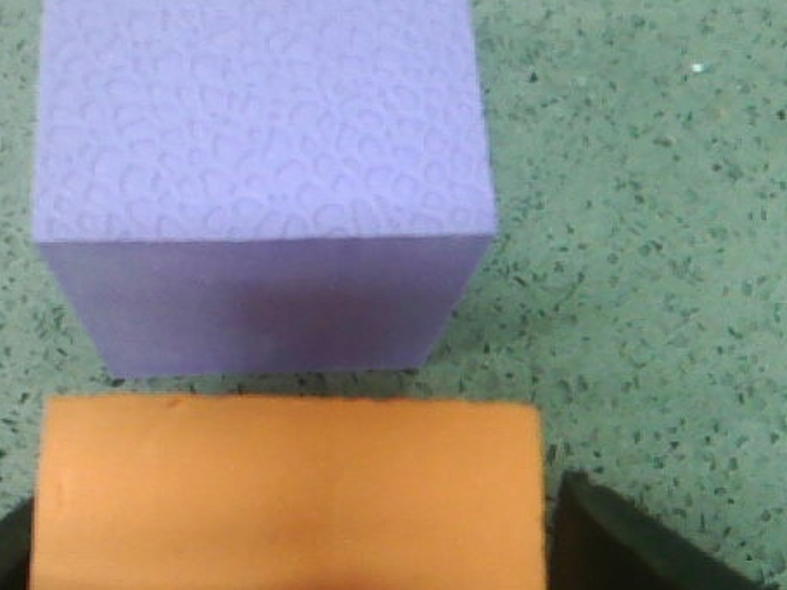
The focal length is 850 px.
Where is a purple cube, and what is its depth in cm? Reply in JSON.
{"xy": [265, 199], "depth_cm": 11.0}
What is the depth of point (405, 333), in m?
0.145
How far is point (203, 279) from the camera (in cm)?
12.0
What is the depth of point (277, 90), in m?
0.116
